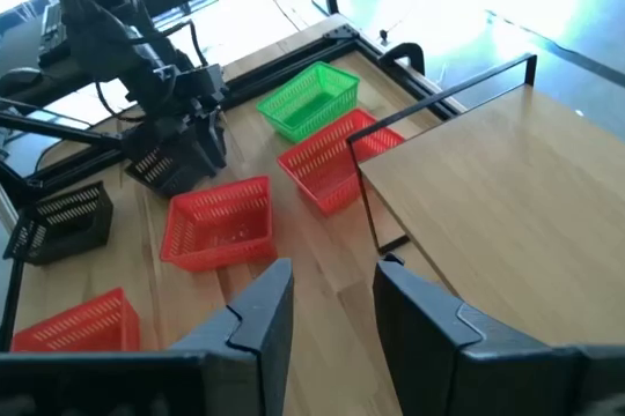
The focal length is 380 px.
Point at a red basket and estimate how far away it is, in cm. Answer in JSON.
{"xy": [219, 223], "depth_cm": 58.5}
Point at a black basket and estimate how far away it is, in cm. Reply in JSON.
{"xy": [59, 221], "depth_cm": 66.6}
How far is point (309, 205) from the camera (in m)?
0.564
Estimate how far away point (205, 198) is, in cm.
56.3
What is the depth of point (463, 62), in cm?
217.1
